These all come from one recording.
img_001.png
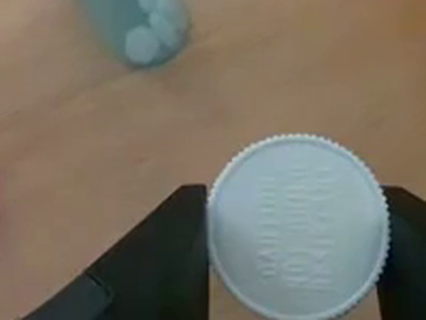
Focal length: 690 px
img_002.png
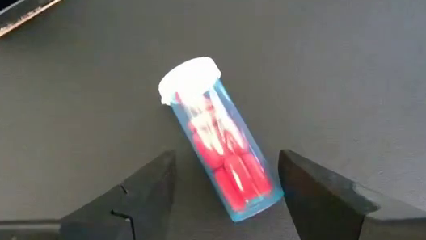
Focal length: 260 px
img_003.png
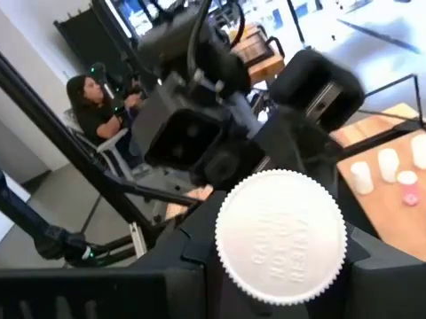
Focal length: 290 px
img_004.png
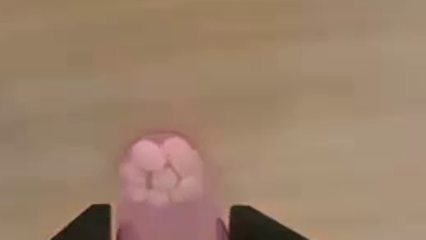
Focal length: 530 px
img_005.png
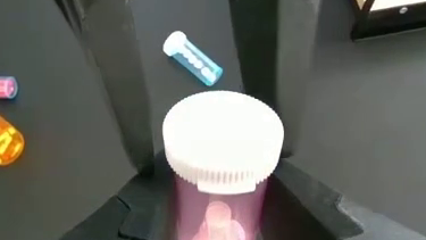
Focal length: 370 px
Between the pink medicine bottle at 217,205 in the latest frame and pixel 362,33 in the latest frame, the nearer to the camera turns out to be the pink medicine bottle at 217,205 in the latest frame.
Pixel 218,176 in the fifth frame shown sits 7.7 cm from the camera.
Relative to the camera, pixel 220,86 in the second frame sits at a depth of 11.0 cm.
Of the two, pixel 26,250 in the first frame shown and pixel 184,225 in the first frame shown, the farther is pixel 26,250 in the first frame shown.
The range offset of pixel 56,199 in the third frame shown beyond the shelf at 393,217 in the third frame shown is 406.4 cm.
